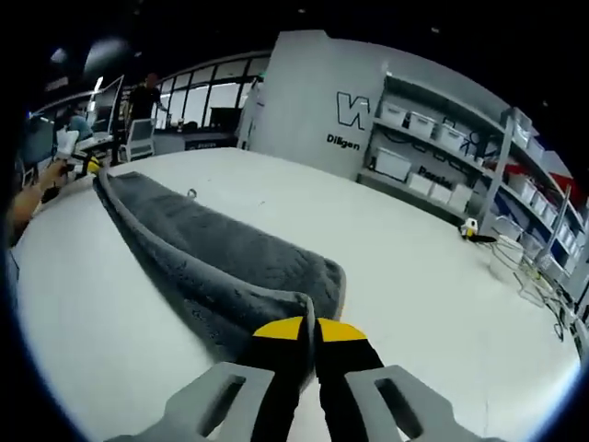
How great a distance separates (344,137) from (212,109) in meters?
2.898

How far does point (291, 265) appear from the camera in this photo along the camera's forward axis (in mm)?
257

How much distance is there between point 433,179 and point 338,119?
1.500 metres

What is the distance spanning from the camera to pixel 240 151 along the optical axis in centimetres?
104.0

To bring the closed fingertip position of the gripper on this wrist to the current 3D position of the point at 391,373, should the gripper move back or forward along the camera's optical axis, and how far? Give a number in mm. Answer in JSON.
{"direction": "back", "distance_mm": 68}

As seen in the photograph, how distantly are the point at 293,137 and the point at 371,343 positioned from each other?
2776 millimetres

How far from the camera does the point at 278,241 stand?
0.972ft

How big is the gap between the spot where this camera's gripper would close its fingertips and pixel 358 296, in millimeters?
141

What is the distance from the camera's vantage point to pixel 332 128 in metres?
2.368

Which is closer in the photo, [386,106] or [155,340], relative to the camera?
[155,340]

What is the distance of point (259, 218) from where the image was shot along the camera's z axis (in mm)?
376

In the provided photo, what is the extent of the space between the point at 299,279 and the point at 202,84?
5.324m

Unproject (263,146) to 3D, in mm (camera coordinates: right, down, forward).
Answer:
(-611, -1230, 2692)

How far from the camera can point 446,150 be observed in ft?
4.645

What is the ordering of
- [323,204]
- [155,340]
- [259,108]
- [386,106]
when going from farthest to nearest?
[259,108] → [386,106] → [323,204] → [155,340]

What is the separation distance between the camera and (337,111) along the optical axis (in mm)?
2257

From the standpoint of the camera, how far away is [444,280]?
1.072 ft

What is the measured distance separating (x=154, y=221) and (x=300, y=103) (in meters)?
2.711

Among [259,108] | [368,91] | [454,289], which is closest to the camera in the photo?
[454,289]

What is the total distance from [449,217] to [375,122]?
1582mm

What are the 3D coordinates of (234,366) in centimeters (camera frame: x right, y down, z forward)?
(-2.9, 5.8, 6.3)

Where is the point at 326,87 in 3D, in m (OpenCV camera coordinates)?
(0.299, -1.952, 2.148)

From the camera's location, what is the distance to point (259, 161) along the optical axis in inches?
33.78

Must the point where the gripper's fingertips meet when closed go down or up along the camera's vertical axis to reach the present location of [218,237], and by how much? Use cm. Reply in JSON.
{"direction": "up", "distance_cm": 4.3}

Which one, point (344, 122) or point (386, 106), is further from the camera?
point (344, 122)

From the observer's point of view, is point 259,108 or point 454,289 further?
point 259,108

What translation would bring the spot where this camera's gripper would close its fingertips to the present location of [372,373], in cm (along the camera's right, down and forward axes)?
(1.7, 0.4, -6.7)
